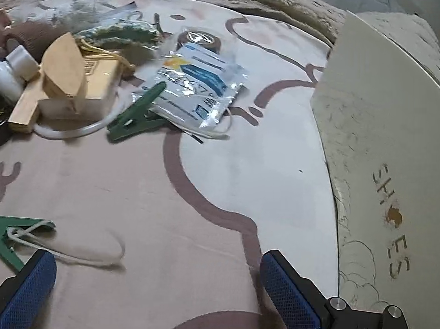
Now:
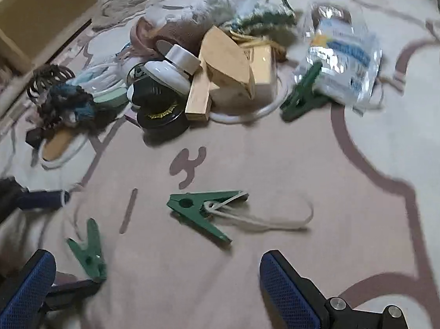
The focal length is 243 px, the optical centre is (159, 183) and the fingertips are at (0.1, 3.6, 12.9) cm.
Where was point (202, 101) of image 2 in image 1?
[28, 111]
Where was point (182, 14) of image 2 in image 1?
[44, 15]
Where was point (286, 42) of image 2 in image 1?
[139, 60]
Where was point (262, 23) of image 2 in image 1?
[118, 37]
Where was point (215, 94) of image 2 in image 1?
[43, 105]
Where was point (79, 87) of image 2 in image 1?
out of view
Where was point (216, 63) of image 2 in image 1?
[52, 71]
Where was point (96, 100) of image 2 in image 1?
out of view
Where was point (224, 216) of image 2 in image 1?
[28, 245]
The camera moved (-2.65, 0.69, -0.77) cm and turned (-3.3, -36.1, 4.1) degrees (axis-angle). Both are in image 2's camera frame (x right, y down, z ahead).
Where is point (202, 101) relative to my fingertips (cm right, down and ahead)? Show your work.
Same point in image 1: (28, 111)
Lens distortion: too large to triangulate
Depth by eye ≈ 18.7 cm
Right of the camera ≈ 3.5 cm
Down from the camera ≈ -6.6 cm
Offset = (right, down, depth) - fingertips = (3.5, -6.6, 18.7) - (0.1, 3.6, 12.9) = (3.4, -10.2, 5.8) cm
Between the fingers? no
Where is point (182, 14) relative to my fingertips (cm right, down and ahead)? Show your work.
Same point in image 1: (44, 15)
Lens distortion: too large to triangulate
Depth by eye ≈ 20.6 cm
Right of the camera ≈ 2.4 cm
Down from the camera ≈ -17.5 cm
Offset = (right, down, depth) - fingertips = (2.4, -17.5, 20.6) - (0.1, 3.6, 12.9) = (2.3, -21.1, 7.7) cm
Between the fingers? no
